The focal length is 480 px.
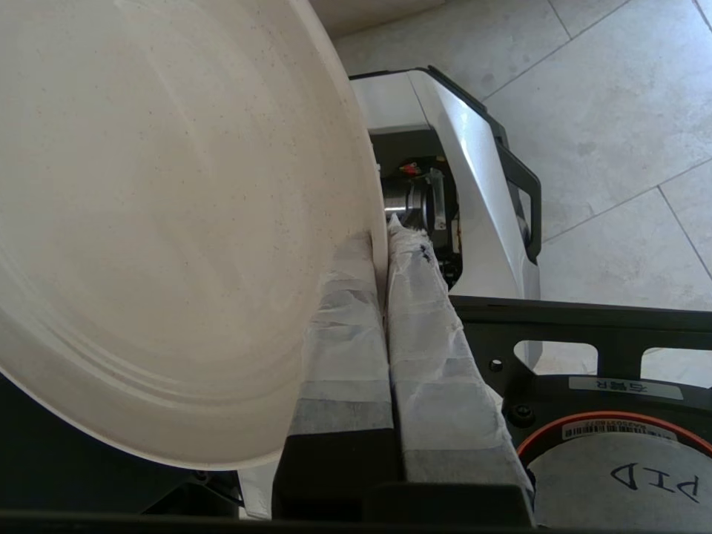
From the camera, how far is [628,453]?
0.172 meters

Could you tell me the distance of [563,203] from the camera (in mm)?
1048

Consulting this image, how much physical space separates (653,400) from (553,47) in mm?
938

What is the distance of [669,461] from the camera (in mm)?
168

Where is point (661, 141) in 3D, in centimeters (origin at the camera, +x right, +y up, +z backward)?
(59.4, 24.5, -94.2)

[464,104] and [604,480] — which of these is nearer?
[604,480]

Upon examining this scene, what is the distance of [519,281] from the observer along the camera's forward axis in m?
0.869

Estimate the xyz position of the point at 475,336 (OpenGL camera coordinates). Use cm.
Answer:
(5.5, -3.2, -22.1)

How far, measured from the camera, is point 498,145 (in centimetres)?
82.8

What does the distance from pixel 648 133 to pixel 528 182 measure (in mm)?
296

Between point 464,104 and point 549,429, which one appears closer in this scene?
point 549,429

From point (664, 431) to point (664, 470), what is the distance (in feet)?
0.072

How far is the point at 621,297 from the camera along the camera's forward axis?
107.8 centimetres

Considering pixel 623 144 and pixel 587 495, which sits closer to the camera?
pixel 587 495

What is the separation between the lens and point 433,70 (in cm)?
79.5

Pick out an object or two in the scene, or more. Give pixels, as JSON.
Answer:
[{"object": "cream plate", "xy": [109, 222]}]

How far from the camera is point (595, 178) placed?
1007 millimetres

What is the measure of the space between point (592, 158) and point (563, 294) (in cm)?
31.5
